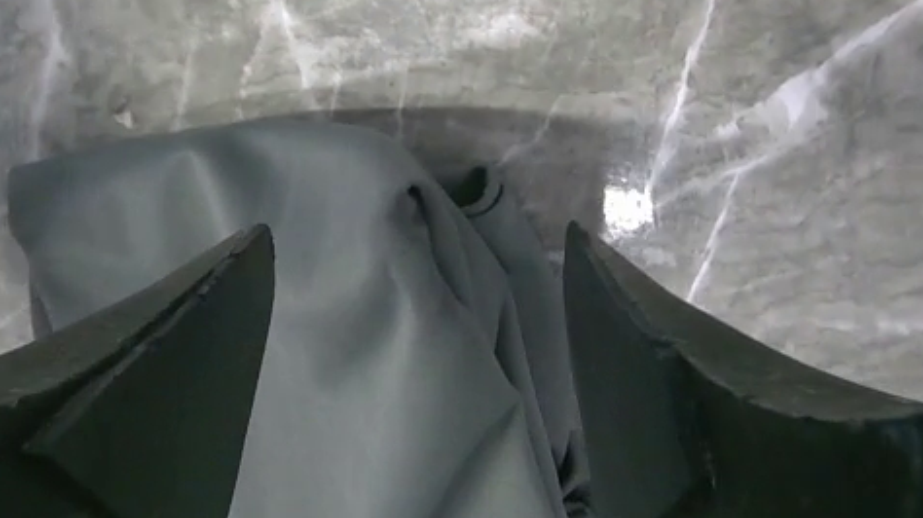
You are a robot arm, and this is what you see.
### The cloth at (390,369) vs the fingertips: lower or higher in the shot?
Lower

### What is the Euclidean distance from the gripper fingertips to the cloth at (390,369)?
Around 2.9 inches

